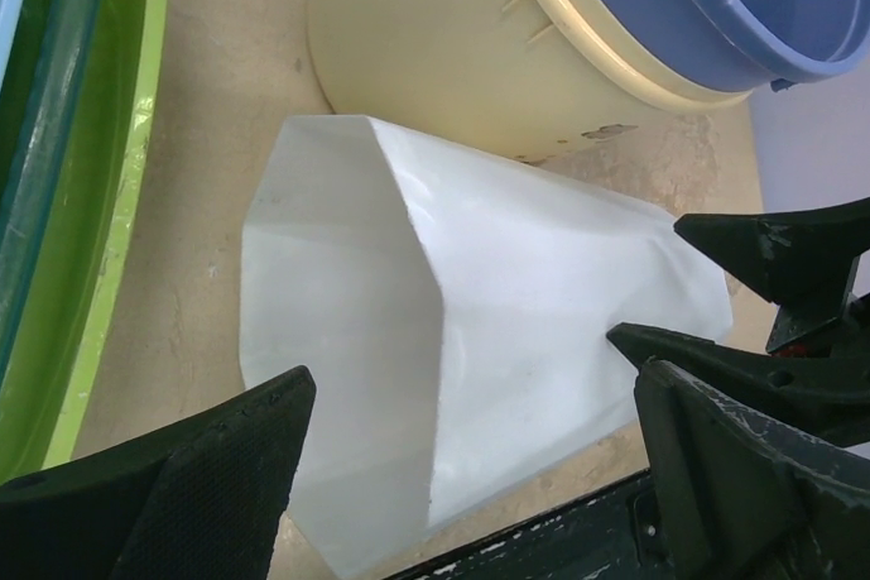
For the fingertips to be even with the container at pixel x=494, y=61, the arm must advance 7 inches.
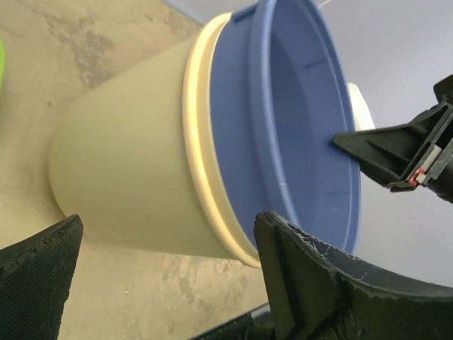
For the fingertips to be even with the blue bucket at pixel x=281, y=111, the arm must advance 9 inches.
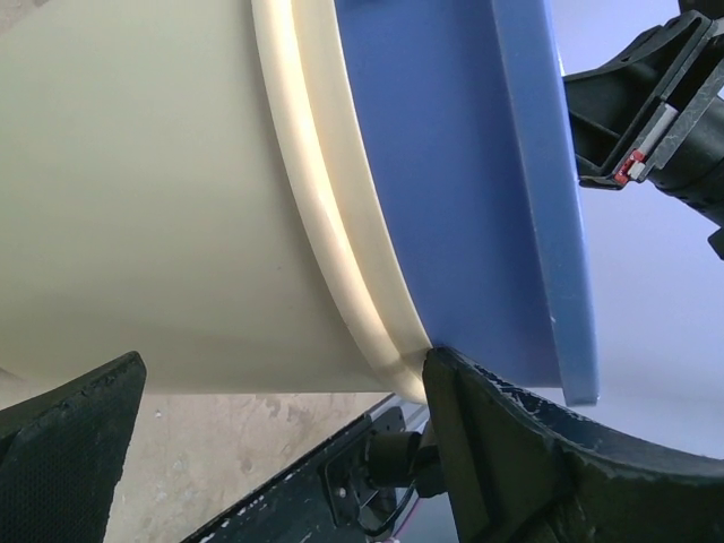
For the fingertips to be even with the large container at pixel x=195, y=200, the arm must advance 1 inch.
